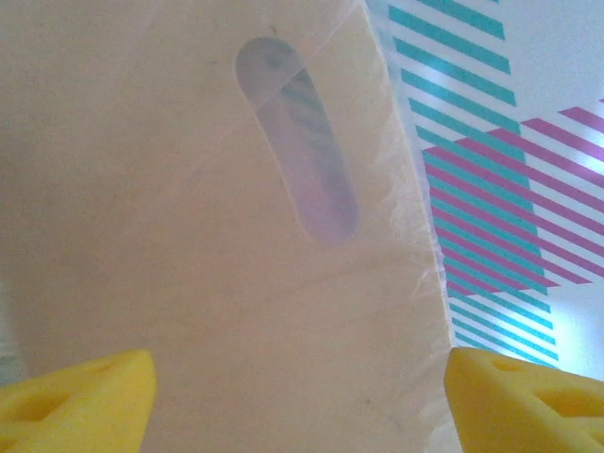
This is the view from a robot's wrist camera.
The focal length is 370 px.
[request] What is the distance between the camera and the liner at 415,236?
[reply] Approximately 7.2 in
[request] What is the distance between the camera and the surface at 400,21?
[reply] Approximately 5.4 in
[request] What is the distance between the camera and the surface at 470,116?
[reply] Approximately 5.8 in
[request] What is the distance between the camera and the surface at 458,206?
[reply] Approximately 6.7 in
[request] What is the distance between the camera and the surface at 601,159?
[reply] Approximately 5.6 in
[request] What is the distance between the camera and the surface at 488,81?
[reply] Approximately 5.5 in
